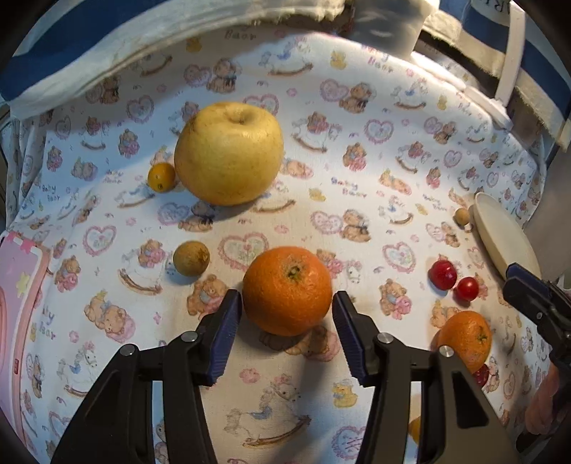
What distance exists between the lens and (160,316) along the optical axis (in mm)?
117

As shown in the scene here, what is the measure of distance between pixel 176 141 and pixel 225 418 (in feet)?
0.817

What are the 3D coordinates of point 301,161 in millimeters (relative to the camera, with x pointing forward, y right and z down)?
(227, 18, -84)

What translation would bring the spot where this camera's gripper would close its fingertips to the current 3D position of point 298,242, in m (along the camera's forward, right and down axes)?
(0.037, 0.011, -0.032)

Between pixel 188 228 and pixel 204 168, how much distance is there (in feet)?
0.168

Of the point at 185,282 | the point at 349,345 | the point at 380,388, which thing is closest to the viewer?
the point at 380,388

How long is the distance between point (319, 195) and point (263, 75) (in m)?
0.129

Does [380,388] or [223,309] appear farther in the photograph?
[223,309]

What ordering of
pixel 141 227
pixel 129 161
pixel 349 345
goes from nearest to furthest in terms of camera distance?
pixel 349 345
pixel 141 227
pixel 129 161

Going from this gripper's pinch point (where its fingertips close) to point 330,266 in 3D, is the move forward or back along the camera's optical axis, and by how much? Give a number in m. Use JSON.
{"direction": "forward", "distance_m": 0.028}

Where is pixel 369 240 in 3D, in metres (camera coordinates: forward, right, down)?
(0.179, 0.073, 0.001)

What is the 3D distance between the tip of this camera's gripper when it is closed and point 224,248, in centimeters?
5.7

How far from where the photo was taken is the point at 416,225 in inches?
7.97

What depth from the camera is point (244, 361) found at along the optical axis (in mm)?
110

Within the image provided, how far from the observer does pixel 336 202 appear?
20.2 cm

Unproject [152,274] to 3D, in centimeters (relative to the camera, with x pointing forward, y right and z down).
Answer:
(13.3, -9.3, 2.5)

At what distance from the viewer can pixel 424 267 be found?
17.0cm

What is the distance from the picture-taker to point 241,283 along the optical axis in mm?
140

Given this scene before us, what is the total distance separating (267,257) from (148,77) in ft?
0.700

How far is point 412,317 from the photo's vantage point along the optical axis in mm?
139

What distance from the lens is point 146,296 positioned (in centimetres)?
12.2

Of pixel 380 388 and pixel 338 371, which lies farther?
pixel 338 371

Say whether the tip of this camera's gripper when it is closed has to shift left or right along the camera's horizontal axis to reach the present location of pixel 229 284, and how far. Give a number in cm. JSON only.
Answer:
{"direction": "left", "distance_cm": 3.6}

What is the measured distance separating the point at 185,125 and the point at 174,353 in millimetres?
152

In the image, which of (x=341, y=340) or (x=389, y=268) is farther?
(x=389, y=268)

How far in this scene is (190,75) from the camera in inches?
5.92

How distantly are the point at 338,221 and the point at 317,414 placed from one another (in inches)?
5.92
